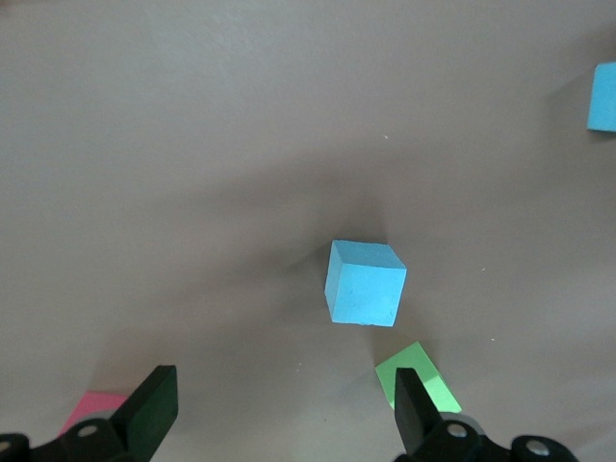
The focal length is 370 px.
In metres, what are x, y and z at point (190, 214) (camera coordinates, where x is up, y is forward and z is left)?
(0.020, 0.354, 0.115)

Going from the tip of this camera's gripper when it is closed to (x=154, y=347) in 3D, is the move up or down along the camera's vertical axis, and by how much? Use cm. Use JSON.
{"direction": "down", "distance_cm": 5.9}

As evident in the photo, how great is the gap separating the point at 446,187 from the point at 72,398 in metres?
0.462

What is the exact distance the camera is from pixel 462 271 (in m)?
0.410

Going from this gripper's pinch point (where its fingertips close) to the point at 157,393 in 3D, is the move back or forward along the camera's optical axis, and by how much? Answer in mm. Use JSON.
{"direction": "back", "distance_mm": 33}

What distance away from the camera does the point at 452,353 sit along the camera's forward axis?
0.448m

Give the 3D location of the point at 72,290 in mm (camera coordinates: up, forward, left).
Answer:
(-55, 366, 236)

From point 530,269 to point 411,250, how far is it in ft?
0.482

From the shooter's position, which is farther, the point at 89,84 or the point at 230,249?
the point at 230,249

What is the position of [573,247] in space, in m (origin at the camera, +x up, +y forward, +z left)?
(-0.014, 0.416, -0.295)

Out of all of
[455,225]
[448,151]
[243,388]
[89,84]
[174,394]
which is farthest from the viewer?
[243,388]

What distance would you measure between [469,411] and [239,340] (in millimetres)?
317

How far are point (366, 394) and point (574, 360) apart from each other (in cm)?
27.4

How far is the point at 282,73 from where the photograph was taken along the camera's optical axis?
1.053 ft

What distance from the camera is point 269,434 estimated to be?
459mm

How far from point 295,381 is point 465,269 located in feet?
0.760

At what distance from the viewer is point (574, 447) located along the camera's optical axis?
1.740 feet

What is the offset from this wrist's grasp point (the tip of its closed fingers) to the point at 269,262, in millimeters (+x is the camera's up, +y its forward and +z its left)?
(35, 216, 31)

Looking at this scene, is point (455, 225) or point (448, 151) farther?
point (455, 225)

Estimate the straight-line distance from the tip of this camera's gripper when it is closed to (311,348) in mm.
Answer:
267

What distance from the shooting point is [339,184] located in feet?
1.182

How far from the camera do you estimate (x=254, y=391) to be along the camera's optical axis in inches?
17.08

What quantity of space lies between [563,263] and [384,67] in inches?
11.88

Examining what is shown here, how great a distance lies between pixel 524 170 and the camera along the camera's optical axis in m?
0.378

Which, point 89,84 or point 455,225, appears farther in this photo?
point 455,225

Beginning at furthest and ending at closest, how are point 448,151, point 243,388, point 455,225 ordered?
1. point 243,388
2. point 455,225
3. point 448,151

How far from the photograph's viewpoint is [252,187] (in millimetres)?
352
